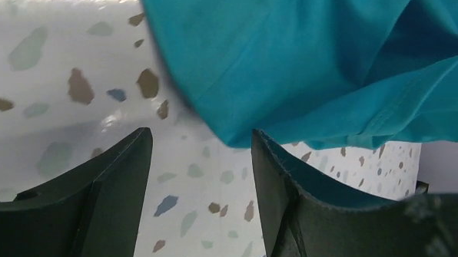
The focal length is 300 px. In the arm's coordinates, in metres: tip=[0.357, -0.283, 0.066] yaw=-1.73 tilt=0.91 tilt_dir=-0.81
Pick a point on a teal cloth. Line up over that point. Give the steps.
Teal cloth: at (303, 14)
Going straight down, the gripper lands at: (150, 112)
Offset right in the picture ≈ 0.096 m
Offset up in the picture ≈ 0.064 m
Picture right, in the arm's axes = (cos(yaw), sin(yaw)) = (cos(-1.73), sin(-1.73)) = (-0.159, -0.987)
Picture up, in the arm's axes = (-sin(yaw), cos(yaw)) = (0.987, -0.159)
Move = offset right · picture right + offset up · picture up = 0.096 · (-0.159, -0.987) + 0.064 · (0.987, -0.159) = (0.048, -0.105) m
Goal = tip + move = (0.357, -0.283) + (0.048, -0.105) = (0.405, -0.388) m
Distance to move = √(0.048² + (-0.105)²) = 0.115 m
Lined up before the move (within 0.02 m)? 0.115 ≥ 0.02, so no
